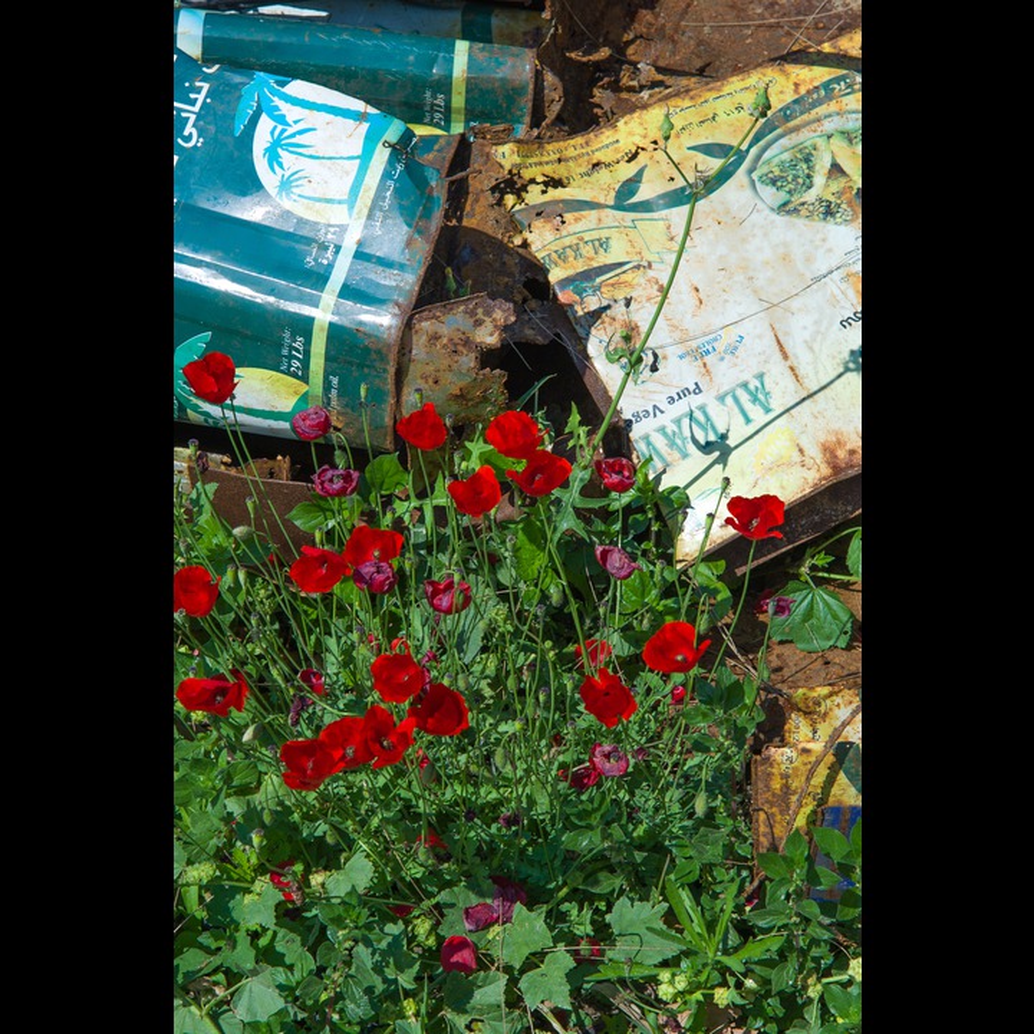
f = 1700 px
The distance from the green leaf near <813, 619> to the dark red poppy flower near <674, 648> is 0.31 meters.
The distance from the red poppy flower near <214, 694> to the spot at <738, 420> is 0.58 meters.
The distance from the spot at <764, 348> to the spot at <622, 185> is 0.20 meters.
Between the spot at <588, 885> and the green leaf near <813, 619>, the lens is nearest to the spot at <588, 885>.
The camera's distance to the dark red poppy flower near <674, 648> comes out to 1.12 meters.
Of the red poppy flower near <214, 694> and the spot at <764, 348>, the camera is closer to the red poppy flower near <214, 694>.
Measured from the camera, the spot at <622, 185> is 1.53 meters away.
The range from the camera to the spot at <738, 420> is 1.46 meters.
